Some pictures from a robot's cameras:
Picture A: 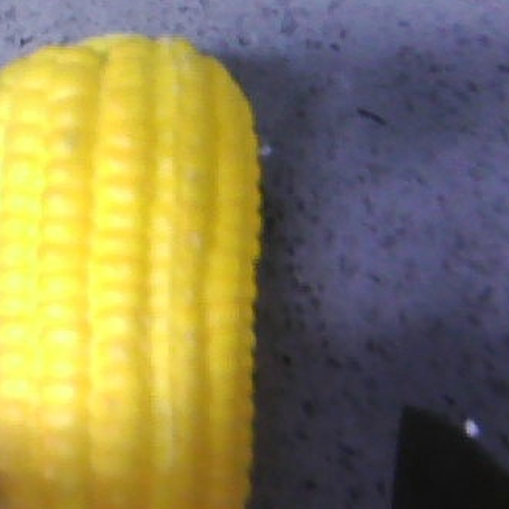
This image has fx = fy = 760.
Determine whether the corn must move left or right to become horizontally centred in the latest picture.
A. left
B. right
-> B.
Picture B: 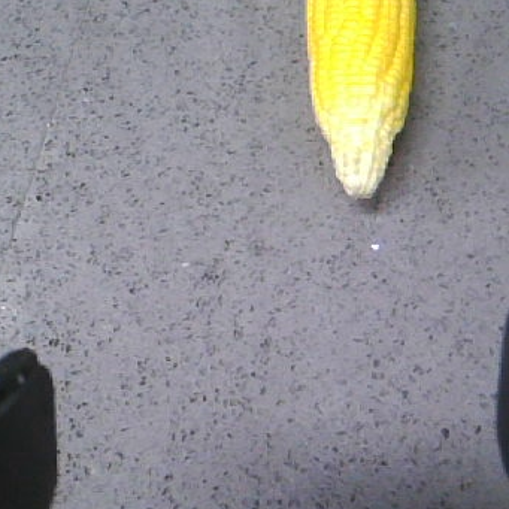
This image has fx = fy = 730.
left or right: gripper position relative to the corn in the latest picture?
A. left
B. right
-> A.
